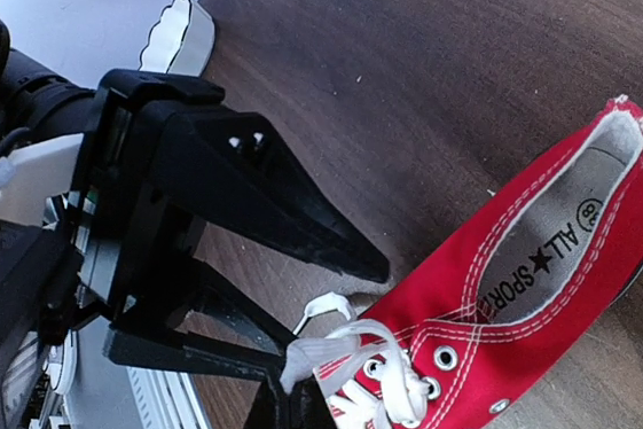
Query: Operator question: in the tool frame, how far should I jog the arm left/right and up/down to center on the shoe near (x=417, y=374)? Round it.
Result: 5 centimeters right / 3 centimeters down.
